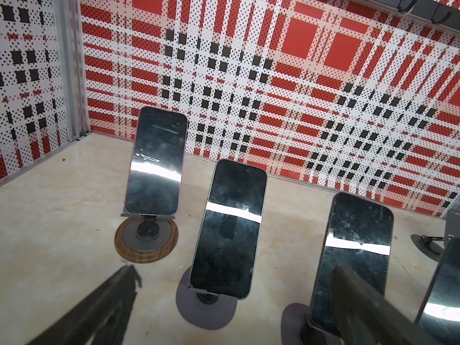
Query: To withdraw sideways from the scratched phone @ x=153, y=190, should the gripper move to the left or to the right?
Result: right
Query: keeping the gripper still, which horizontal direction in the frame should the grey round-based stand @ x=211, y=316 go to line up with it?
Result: right
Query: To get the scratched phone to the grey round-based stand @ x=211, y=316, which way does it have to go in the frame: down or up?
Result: down
